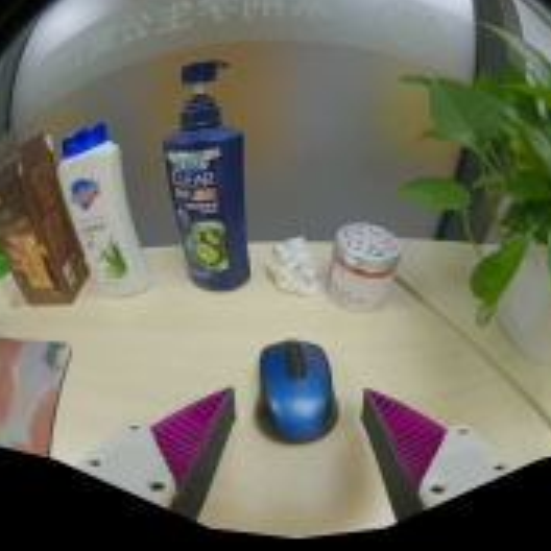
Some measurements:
The surface at (493, 421): more than 30 cm from the lens or not?
no
what depth is the surface at (383, 73) at
In cm, please. Tell me briefly.
Maybe 29.9 cm.
camera to the surface at (180, 170) distance pls
In cm, please. Tell me briefly.
21.6 cm or so.
Verify: the surface at (430, 317) has smaller depth from the camera than the surface at (192, 433).
no
What's the length of the vector from the surface at (383, 73) to the surface at (430, 317) (cm)? Tell me briefly.
Roughly 35.5 cm in a straight line.
how much farther is the surface at (283, 345) compared to the surface at (295, 370)
In cm, please. Answer in a sentence.
Depth difference is 3.3 cm.
Q: distance between the surface at (295, 370) and the surface at (192, 433) (cm)? Tell me briefly.
About 9.6 cm.
Straight-line distance, the surface at (180, 170) to the surface at (283, 345) (cm)? Tell me briefly.
17.3 cm
